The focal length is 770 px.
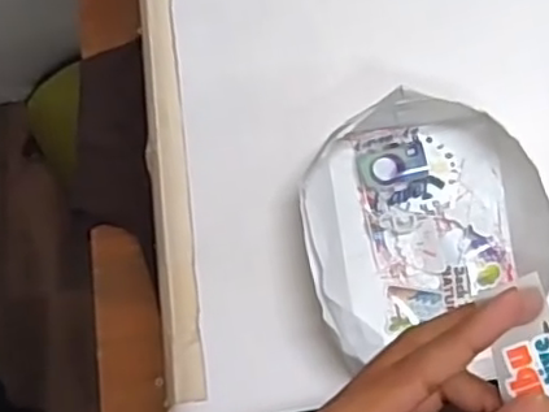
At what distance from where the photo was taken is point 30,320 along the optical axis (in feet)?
5.153

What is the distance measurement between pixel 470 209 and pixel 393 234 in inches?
2.26

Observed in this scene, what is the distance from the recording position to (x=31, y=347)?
61.16 inches

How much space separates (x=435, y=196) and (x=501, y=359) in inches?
9.94

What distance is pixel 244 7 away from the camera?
606mm

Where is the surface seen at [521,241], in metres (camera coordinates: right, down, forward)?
(0.173, 0.025, 0.519)

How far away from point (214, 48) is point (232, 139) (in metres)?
0.075

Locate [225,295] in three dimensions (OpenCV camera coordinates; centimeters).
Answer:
(-3.0, 6.1, 55.7)

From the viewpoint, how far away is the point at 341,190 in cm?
55.2

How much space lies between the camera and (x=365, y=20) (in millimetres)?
597

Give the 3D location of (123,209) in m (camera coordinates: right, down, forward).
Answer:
(-0.133, 0.002, 0.757)

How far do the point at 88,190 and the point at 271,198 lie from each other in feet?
0.866

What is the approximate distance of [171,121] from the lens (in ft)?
1.958

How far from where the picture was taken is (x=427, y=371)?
288 mm

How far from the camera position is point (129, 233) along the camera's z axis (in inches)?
29.64

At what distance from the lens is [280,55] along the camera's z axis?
59.5 cm
